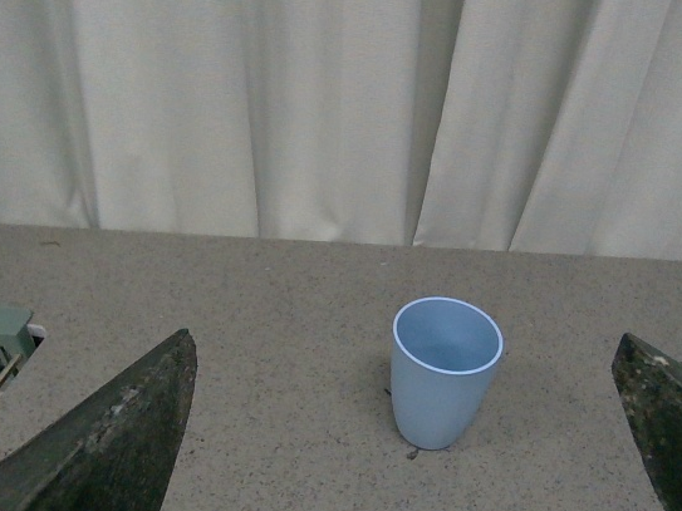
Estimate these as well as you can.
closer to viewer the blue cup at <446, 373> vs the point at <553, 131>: blue cup at <446, 373>
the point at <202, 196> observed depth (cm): 60.9
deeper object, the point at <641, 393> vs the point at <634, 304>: point at <634, 304>
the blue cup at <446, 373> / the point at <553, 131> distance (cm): 34.1
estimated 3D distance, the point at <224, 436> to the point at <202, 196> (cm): 31.1
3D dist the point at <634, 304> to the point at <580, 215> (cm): 12.0
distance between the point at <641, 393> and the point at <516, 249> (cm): 57.9
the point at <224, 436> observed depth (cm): 39.5
